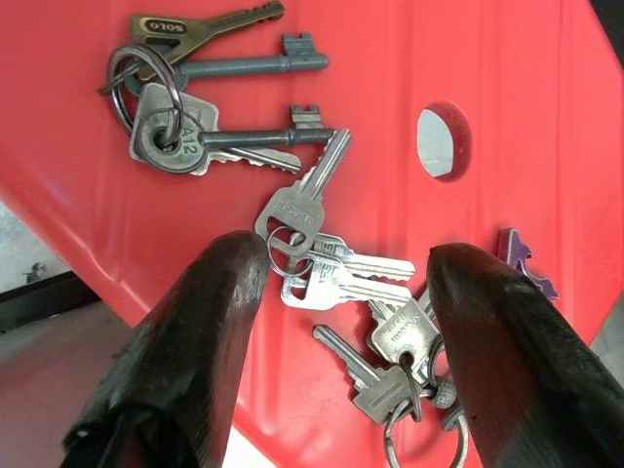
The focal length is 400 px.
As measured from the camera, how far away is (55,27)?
0.347 ft

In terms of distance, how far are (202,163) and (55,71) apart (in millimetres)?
46

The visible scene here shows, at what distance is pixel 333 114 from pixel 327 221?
3.9cm

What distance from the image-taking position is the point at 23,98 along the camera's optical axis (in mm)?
103

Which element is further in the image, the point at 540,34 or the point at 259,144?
the point at 540,34

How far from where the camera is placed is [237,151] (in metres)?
0.122

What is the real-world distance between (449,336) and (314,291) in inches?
2.07

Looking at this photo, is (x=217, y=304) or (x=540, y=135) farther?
(x=540, y=135)

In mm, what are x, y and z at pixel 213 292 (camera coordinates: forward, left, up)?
(69, 17, -10)

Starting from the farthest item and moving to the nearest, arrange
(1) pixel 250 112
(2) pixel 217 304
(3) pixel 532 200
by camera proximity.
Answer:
(3) pixel 532 200 → (1) pixel 250 112 → (2) pixel 217 304

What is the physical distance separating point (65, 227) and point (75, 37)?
5.3 centimetres

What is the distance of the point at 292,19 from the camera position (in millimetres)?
134

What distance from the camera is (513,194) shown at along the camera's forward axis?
177 millimetres

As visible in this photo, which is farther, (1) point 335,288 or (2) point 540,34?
(2) point 540,34

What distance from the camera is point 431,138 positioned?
163 millimetres

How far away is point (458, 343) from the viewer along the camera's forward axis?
8.5 centimetres

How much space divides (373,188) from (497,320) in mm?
85

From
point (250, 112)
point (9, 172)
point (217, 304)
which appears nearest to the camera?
point (217, 304)

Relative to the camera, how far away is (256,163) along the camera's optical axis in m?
0.126

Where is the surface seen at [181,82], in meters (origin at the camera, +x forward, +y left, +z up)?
(0.116, 0.039, 0.045)

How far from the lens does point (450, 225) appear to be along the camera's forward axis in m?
0.162

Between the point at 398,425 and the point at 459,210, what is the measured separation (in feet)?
0.292

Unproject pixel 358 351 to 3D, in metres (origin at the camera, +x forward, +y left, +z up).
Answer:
(0.145, -0.018, -0.044)
